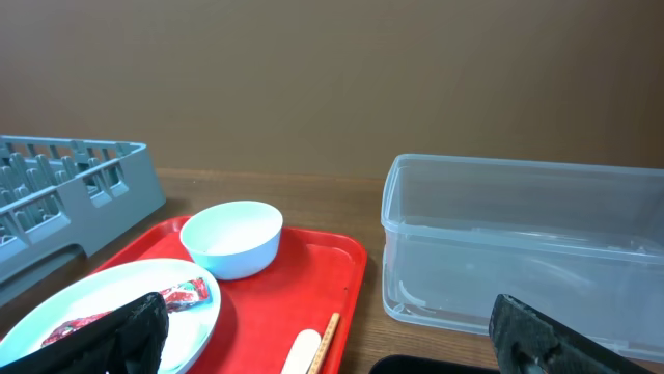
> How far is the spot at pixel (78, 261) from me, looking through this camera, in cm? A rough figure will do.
43 centimetres
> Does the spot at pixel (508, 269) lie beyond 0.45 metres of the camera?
no
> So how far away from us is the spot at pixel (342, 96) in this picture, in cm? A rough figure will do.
58 centimetres
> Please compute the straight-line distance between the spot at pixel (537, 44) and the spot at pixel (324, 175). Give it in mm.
401 millimetres
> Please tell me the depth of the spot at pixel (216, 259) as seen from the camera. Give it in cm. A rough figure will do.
35 centimetres
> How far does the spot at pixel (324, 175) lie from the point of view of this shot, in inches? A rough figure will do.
26 inches
